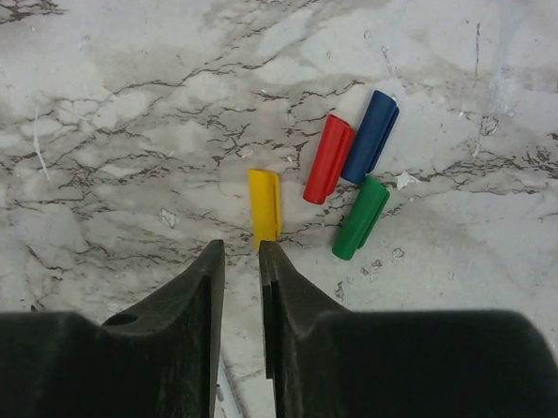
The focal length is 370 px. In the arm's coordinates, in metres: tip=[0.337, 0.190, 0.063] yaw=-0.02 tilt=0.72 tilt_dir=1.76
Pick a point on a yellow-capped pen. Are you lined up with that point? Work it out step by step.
Yellow-capped pen: at (264, 194)
Where the gripper would land if lowered vertically: (258, 223)
Gap right in the picture: about 0.004 m
Gap up in the picture: about 0.015 m
Picture right, in the arm's axes = (cos(yaw), sin(yaw)) = (cos(-0.02), sin(-0.02)) = (1.000, -0.020)
Picture up, in the arm's axes = (-sin(yaw), cos(yaw)) = (0.020, 1.000)
Move = gap right * picture right + gap up * picture up = 0.004 * (1.000, -0.020) + 0.015 * (0.020, 1.000) = (0.004, 0.015) m
Goal = tip + move = (0.337, 0.190) + (0.004, 0.015) = (0.341, 0.205) m
Length of the move = sqrt(0.004^2 + 0.015^2) = 0.016 m
Lined up (within 0.02 m)? 0.016 < 0.02, so yes
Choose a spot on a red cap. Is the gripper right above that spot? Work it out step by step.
Red cap: at (336, 141)
Where the gripper would land if lowered vertically: (258, 223)
Gap right in the picture: about 0.037 m
Gap up in the picture: about 0.042 m
Picture right, in the arm's axes = (cos(yaw), sin(yaw)) = (cos(-0.02), sin(-0.02)) = (1.000, -0.020)
Picture up, in the arm's axes = (-sin(yaw), cos(yaw)) = (0.020, 1.000)
Move = gap right * picture right + gap up * picture up = 0.037 * (1.000, -0.020) + 0.042 * (0.020, 1.000) = (0.038, 0.041) m
Goal = tip + move = (0.337, 0.190) + (0.038, 0.041) = (0.375, 0.231) m
Length of the move = sqrt(0.038^2 + 0.041^2) = 0.056 m
Lined up (within 0.02 m)? 0.056 >= 0.02, so no
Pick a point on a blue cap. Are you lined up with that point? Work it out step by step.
Blue cap: at (380, 119)
Where the gripper would land if lowered vertically: (258, 223)
Gap right in the picture: about 0.056 m
Gap up in the picture: about 0.051 m
Picture right, in the arm's axes = (cos(yaw), sin(yaw)) = (cos(-0.02), sin(-0.02)) = (1.000, -0.020)
Picture up, in the arm's axes = (-sin(yaw), cos(yaw)) = (0.020, 1.000)
Move = gap right * picture right + gap up * picture up = 0.056 * (1.000, -0.020) + 0.051 * (0.020, 1.000) = (0.057, 0.050) m
Goal = tip + move = (0.337, 0.190) + (0.057, 0.050) = (0.394, 0.240) m
Length of the move = sqrt(0.057^2 + 0.050^2) = 0.076 m
Lined up (within 0.02 m)? 0.076 >= 0.02, so no
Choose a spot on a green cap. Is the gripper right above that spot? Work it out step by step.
Green cap: at (373, 195)
Where the gripper would land if lowered vertically: (258, 223)
Gap right in the picture: about 0.056 m
Gap up in the picture: about 0.017 m
Picture right, in the arm's axes = (cos(yaw), sin(yaw)) = (cos(-0.02), sin(-0.02)) = (1.000, -0.020)
Picture up, in the arm's axes = (-sin(yaw), cos(yaw)) = (0.020, 1.000)
Move = gap right * picture right + gap up * picture up = 0.056 * (1.000, -0.020) + 0.017 * (0.020, 1.000) = (0.056, 0.016) m
Goal = tip + move = (0.337, 0.190) + (0.056, 0.016) = (0.393, 0.206) m
Length of the move = sqrt(0.056^2 + 0.016^2) = 0.058 m
Lined up (within 0.02 m)? 0.058 >= 0.02, so no
